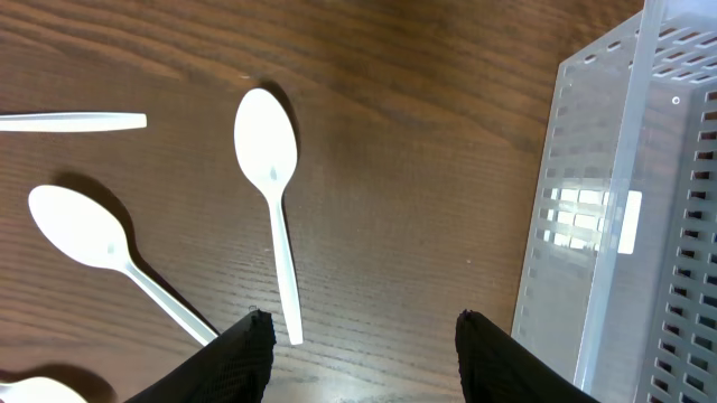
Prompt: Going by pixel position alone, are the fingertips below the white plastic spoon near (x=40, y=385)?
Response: no

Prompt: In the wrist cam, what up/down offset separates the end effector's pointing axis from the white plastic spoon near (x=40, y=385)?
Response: down: 5in

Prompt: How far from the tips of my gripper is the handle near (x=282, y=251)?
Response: roughly 6in

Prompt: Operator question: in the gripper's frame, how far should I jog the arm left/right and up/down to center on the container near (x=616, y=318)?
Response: right: 7in and down: 5in

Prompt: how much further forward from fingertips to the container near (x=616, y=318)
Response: roughly 5in

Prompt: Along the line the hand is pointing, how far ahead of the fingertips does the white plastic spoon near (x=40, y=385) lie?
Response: roughly 3in

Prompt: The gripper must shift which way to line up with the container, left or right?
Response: right

